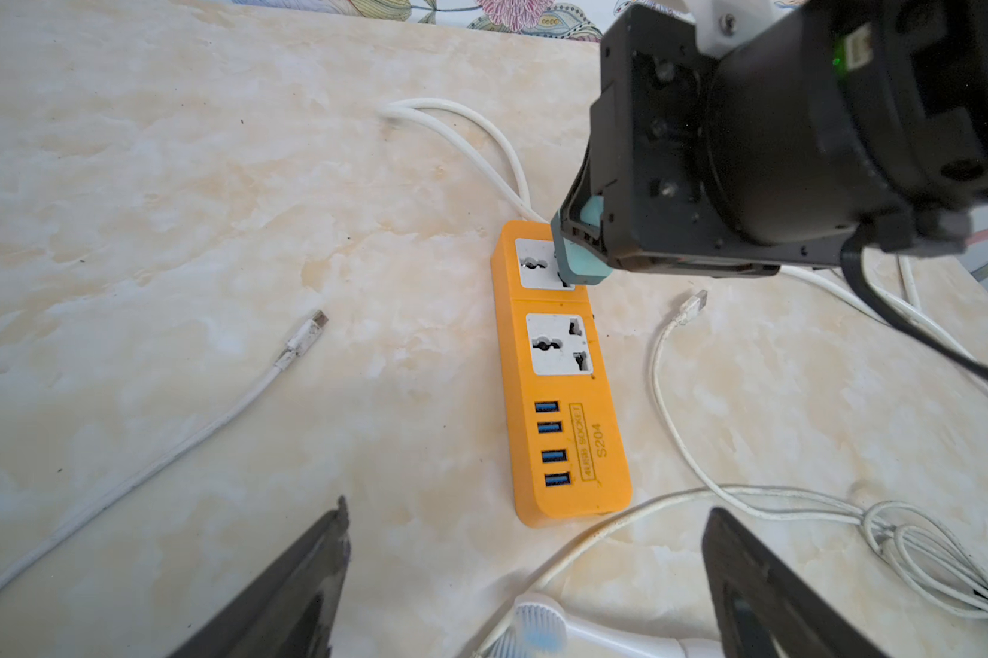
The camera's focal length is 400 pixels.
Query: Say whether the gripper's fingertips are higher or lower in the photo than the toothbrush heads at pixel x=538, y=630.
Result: The gripper's fingertips are higher in the photo.
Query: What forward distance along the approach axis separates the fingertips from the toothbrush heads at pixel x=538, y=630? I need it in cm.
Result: Roughly 3.2 centimetres ahead of the tips.
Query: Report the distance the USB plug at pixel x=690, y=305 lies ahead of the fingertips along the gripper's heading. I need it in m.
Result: Around 0.198 metres forward.
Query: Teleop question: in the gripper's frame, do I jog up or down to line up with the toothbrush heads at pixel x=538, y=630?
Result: The gripper should go down.
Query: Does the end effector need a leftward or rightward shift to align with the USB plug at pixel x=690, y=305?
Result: Confirmed: right.
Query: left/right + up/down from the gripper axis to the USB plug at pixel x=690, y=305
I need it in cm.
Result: You'd move 11.7 centimetres right and 4.3 centimetres down.
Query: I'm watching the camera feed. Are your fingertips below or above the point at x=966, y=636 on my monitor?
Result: In the photo, the fingertips are above the point at x=966, y=636.
